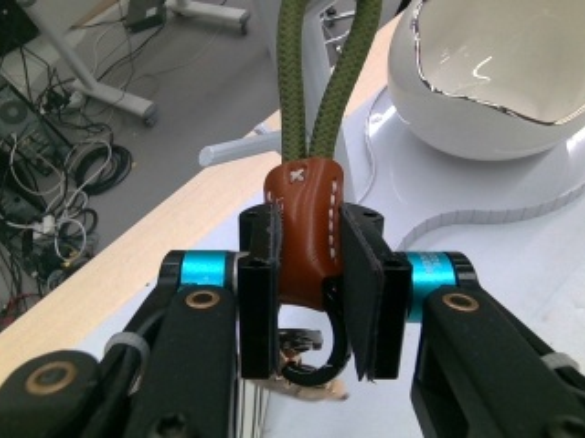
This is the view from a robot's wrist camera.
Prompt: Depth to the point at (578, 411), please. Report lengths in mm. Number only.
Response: 50

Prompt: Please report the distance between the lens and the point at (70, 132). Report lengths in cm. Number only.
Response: 155.4

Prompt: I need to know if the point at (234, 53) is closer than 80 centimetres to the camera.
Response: Nope.

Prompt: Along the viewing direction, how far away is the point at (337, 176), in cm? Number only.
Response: 9.5

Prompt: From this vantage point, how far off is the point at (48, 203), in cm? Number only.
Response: 135.3

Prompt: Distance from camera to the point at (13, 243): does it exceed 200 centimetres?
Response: Nope.

